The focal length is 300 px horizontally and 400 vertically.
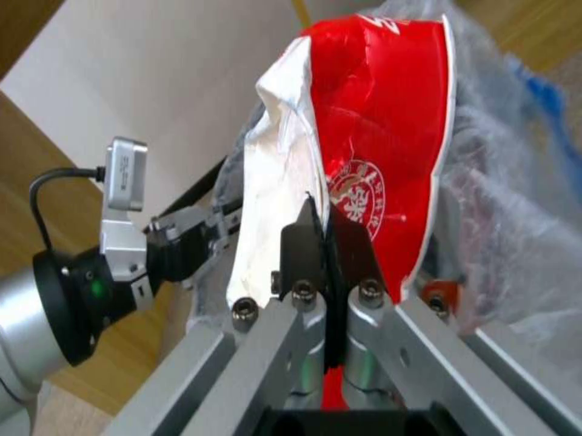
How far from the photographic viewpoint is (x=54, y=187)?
63.3 cm

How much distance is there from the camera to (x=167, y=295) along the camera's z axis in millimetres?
867

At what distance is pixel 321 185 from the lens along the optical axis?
132 mm

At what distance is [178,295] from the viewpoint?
877 millimetres

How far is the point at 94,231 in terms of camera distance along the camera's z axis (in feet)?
2.29
